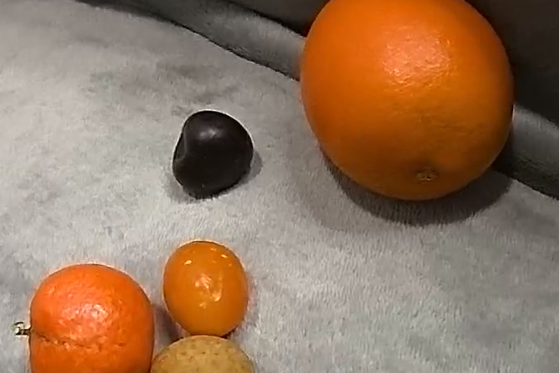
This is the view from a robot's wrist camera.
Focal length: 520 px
Viewing this image upside down (turned, not mirrored), which side of the large orange @ (x=402, y=73) is the glossy dark plum on, left or right?
=> right
After a quarter turn clockwise of the image, which of the glossy dark plum or the large orange @ (x=402, y=73) lies closer to the left edge?
=> the glossy dark plum
After trading the spots of the large orange @ (x=402, y=73) and the glossy dark plum, which way would the glossy dark plum have moved in the picture, left or right?
=> right
If you need the longer item, which of the large orange @ (x=402, y=73) or the glossy dark plum should you not choose?
=> the glossy dark plum
Which of the glossy dark plum or the large orange @ (x=402, y=73) would need the larger backdrop to be photographed in full?
=> the large orange
